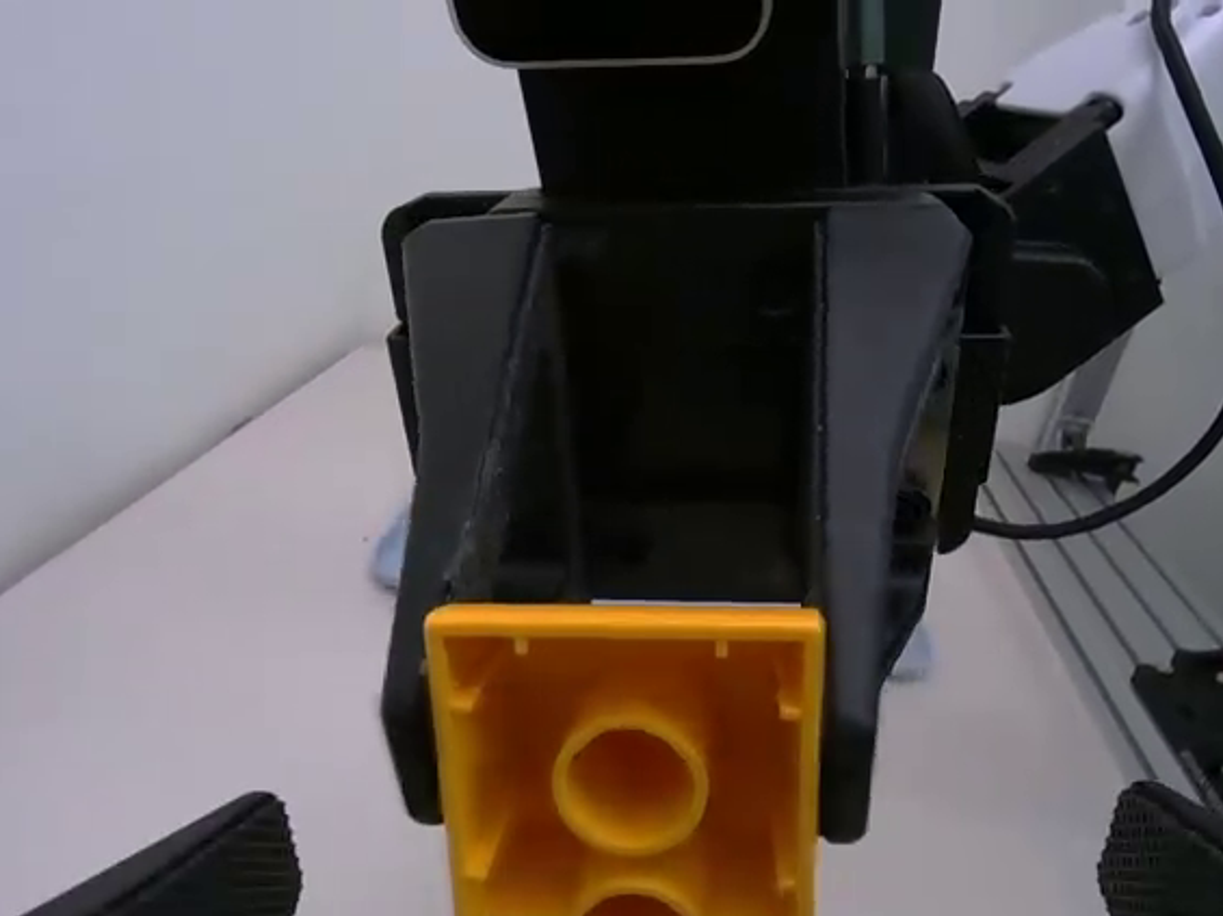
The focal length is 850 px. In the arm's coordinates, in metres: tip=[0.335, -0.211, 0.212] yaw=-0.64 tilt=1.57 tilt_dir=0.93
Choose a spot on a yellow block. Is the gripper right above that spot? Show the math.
Yellow block: at (635, 622)
Where the gripper would land: below the image
Offset right in the image ≈ -0.009 m
Offset up in the image ≈ -0.016 m, ignoring height (the point only appears above the landing spot because of the viewpoint)
Image right, in the arm's axes = (cos(yaw), sin(yaw)) = (cos(-0.64), sin(-0.64)) = (0.802, -0.597)
Image up, in the arm's axes = (-sin(yaw), cos(yaw)) = (0.597, 0.802)
Move = offset right * image right + offset up * image up = -0.009 * (0.802, -0.597) + (-0.016) * (0.597, 0.802) = (-0.017, -0.007) m
New position = tip + move = (0.335, -0.211) + (-0.017, -0.007) = (0.318, -0.218) m
Distance to move = sqrt((-0.017)^2 + (-0.007)^2) = 0.018 m
Lined up (within 0.02 m)? 0.018 < 0.02, so yes
